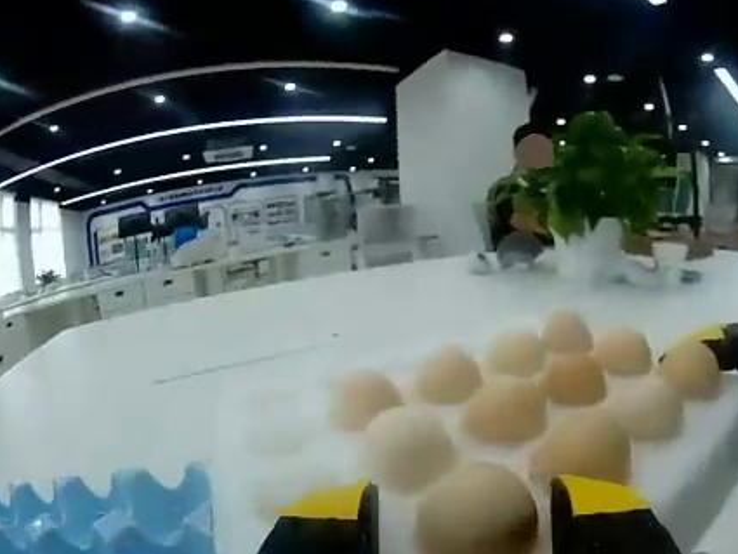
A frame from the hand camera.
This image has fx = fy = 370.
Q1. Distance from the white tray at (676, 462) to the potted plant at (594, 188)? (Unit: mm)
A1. 560

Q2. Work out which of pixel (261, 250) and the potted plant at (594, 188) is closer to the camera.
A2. potted plant at (594, 188)

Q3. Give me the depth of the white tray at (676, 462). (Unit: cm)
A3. 9.6

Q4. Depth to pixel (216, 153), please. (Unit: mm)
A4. 5077

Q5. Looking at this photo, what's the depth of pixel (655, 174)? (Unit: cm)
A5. 52.5

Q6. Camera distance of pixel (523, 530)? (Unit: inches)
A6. 3.2

